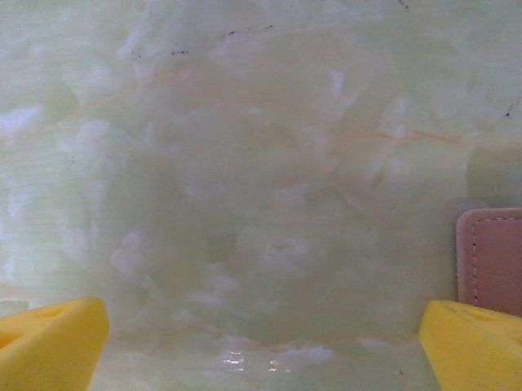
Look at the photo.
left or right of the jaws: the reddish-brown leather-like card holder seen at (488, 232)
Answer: Right.
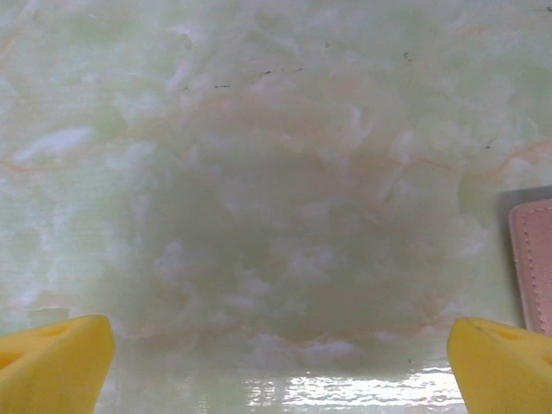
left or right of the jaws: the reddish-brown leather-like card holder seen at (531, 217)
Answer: Right.
